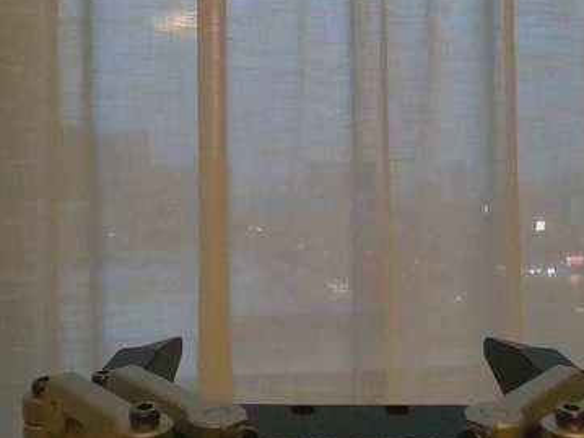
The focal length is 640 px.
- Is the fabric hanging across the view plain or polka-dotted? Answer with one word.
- Plain
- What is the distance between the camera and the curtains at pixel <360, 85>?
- 112.2 cm
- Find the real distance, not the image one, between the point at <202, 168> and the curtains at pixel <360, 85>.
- 31.5 cm
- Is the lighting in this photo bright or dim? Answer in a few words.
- Fairly dim
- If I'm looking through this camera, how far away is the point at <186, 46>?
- 111.6 cm
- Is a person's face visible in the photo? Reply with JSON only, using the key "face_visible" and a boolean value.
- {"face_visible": false}
